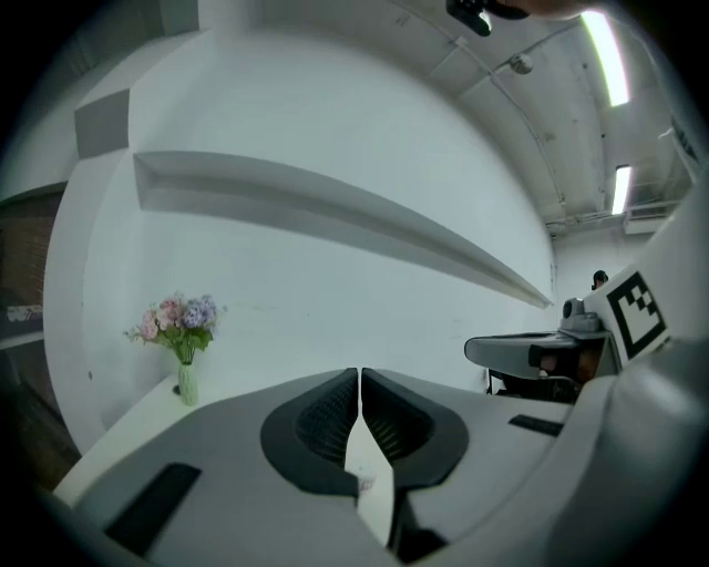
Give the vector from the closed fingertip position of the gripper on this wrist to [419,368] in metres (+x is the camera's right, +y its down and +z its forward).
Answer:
(0.331, 0.387, 0.705)

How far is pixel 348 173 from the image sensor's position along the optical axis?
512 millimetres

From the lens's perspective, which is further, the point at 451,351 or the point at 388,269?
the point at 451,351

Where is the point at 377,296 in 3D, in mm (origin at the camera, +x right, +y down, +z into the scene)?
(94, 45, 733)

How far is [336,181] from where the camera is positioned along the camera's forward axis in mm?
503

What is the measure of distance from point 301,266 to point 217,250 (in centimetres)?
31.5

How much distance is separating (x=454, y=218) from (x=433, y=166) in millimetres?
291

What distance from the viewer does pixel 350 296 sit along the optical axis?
683mm

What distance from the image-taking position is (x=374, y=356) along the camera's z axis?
0.71 metres

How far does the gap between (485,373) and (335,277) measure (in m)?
1.50

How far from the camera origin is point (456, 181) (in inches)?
30.87

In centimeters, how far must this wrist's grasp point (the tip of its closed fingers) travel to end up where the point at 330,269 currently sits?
56.8

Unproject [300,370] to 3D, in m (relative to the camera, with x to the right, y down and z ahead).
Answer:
(-0.210, 0.323, 0.585)

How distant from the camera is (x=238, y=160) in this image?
1.290 feet

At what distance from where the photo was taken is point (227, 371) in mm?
478

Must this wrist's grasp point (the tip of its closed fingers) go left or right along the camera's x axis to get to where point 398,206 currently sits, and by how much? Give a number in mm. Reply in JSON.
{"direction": "right", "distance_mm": 158}

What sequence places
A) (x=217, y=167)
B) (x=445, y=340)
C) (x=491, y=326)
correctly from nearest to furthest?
(x=217, y=167)
(x=445, y=340)
(x=491, y=326)

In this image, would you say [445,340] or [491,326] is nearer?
[445,340]

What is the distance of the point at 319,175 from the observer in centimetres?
48.1

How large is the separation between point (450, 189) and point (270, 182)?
0.85m

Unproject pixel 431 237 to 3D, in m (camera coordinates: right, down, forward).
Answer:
(0.403, -0.260, 0.835)

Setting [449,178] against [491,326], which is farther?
[491,326]

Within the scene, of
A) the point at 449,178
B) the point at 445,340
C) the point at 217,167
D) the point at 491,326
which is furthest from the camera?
the point at 491,326

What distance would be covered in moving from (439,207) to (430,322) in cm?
58.8

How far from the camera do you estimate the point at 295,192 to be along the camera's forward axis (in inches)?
23.20

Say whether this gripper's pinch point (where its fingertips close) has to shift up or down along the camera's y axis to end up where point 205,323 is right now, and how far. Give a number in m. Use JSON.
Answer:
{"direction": "down", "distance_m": 0.040}

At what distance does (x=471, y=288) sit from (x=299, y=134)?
50.28 inches
